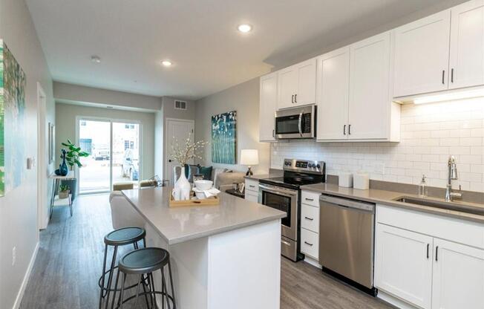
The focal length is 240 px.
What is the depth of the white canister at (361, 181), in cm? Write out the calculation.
Opposite edges: (361, 172), (361, 189)
Real span ≈ 19.1 cm
Span in the image = 189 − 172 = 17 px
Depth = focal length × real span ÷ span in the image = 240 × 19.1 ÷ 17 = 269.6 cm
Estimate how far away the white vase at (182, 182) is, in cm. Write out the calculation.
Opposite edges: (181, 166), (181, 200)
Real span ≈ 26.9 cm
Span in the image = 200 − 166 = 34 px
Depth = focal length × real span ÷ span in the image = 240 × 26.9 ÷ 34 = 189.9 cm
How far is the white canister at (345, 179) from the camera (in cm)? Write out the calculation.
Opposite edges: (345, 172), (345, 187)
Real span ≈ 18.3 cm
Span in the image = 187 − 172 = 15 px
Depth = focal length × real span ÷ span in the image = 240 × 18.3 ÷ 15 = 292.8 cm
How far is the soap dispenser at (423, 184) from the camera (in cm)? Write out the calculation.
Opposite edges: (422, 174), (422, 196)
Real span ≈ 21.7 cm
Span in the image = 196 − 174 = 22 px
Depth = focal length × real span ÷ span in the image = 240 × 21.7 ÷ 22 = 236.7 cm
